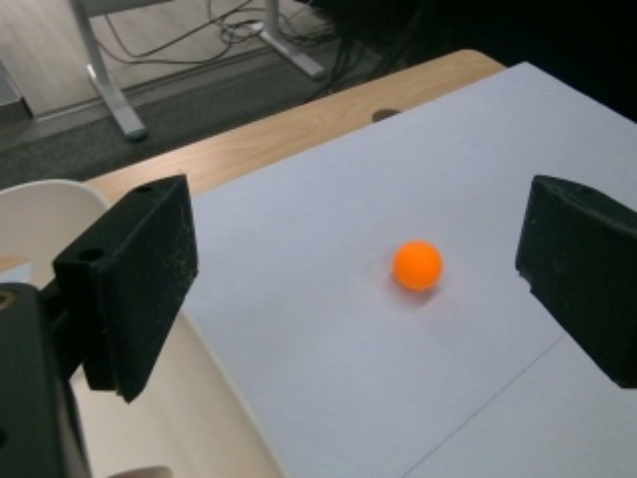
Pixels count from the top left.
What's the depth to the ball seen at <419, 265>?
0.341 m
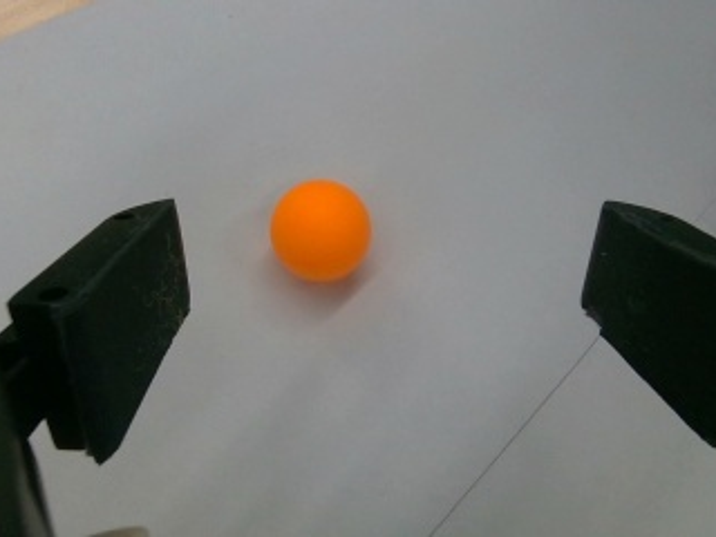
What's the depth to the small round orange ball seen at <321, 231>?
0.179 m
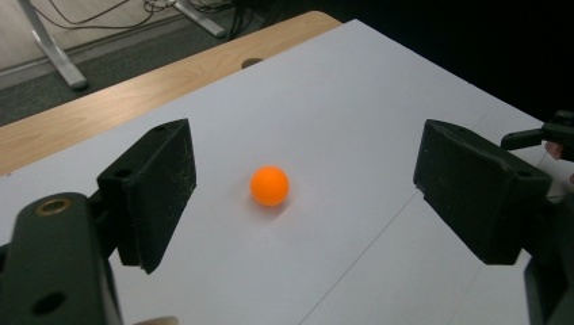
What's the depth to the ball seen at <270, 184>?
0.286 m
